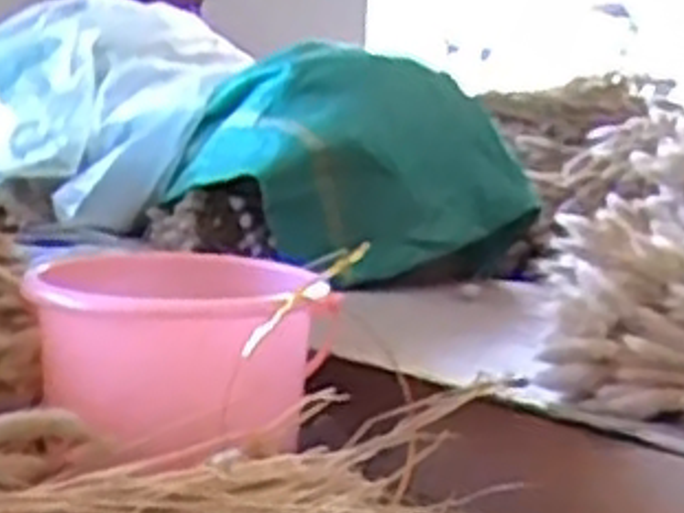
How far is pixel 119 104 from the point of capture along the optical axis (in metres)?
1.514

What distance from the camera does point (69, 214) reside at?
1439 millimetres

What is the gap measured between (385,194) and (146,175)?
12.52 inches

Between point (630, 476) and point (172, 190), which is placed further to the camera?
point (172, 190)

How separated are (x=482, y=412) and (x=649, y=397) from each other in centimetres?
12.6

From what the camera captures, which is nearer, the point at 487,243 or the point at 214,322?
the point at 214,322

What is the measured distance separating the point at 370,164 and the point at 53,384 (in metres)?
0.539

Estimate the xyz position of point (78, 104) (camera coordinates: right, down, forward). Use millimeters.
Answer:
(-327, -188, 1576)

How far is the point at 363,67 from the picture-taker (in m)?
1.358

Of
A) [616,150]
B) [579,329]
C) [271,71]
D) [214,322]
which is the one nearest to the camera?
[214,322]

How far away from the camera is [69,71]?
1611 millimetres

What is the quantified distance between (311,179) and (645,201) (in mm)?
348

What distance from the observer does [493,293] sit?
4.602ft

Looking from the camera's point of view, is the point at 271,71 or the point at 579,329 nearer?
the point at 579,329

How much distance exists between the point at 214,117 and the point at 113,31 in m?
0.427

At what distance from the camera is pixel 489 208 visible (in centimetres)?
148.2

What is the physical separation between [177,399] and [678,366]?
357 mm

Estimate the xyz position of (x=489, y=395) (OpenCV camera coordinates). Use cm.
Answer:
(11.1, 10.4, 95.6)

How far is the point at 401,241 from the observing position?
1.410 metres

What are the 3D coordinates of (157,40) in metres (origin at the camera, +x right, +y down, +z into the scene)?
(-0.260, -0.303, 1.794)

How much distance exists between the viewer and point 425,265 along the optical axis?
4.723 ft

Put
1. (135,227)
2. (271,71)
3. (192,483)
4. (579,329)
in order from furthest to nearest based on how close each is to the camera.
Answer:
1. (135,227)
2. (271,71)
3. (579,329)
4. (192,483)

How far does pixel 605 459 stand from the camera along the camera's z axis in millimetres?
916
